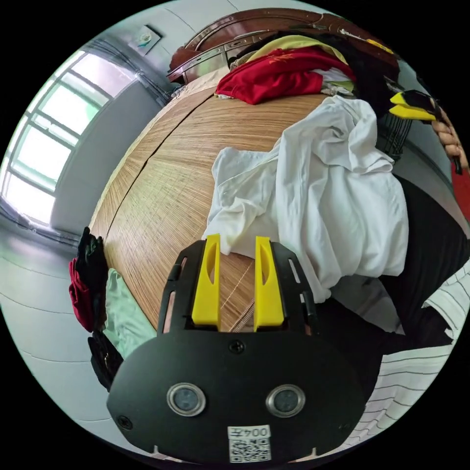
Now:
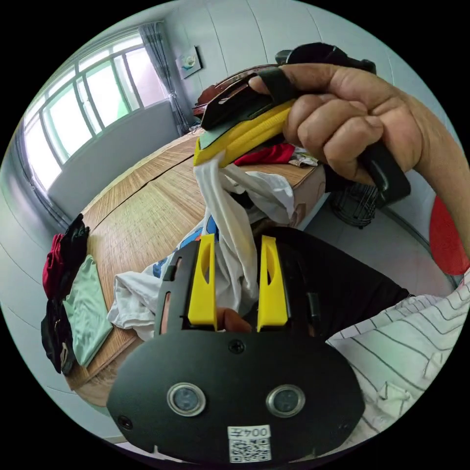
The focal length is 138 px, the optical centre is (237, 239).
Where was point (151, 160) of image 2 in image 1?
[141, 140]
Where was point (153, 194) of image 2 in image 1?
[159, 168]
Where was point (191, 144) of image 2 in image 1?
[182, 105]
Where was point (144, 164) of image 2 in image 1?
[136, 146]
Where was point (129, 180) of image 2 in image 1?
[125, 169]
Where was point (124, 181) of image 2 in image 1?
[121, 173]
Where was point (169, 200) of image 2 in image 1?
[184, 166]
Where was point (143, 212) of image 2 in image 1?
[155, 194]
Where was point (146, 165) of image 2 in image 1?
[138, 146]
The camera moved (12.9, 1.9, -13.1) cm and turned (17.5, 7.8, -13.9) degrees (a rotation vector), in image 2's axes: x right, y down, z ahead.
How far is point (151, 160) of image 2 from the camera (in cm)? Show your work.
In image 1: (141, 140)
Lens distortion: too large to triangulate
Depth ≈ 125.9 cm
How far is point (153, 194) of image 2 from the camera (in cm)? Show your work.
In image 1: (159, 168)
Lens distortion: too large to triangulate
Depth ≈ 69.8 cm
